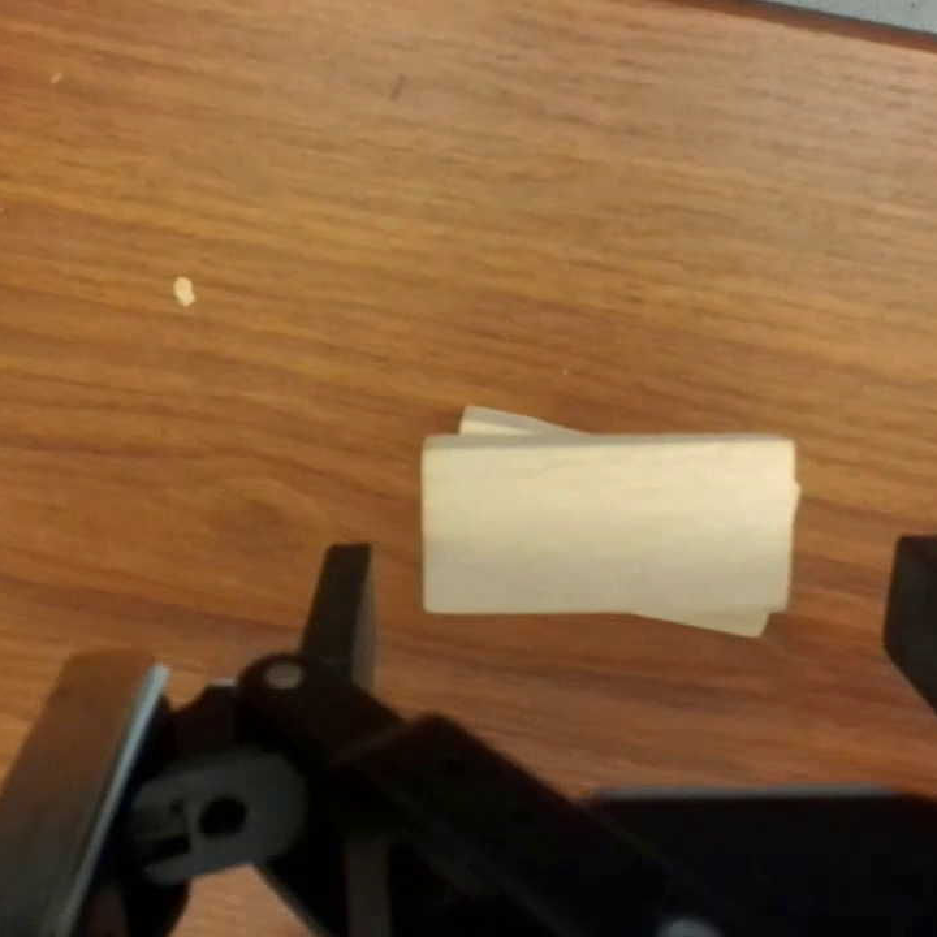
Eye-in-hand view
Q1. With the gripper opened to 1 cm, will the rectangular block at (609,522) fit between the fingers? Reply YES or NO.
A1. NO

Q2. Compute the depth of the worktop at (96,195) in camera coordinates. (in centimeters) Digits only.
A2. 20.0

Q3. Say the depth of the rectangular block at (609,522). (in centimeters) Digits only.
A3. 17.6

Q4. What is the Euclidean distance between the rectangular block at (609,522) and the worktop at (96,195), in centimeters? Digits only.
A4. 12.6

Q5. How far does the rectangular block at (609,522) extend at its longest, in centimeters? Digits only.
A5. 6.7

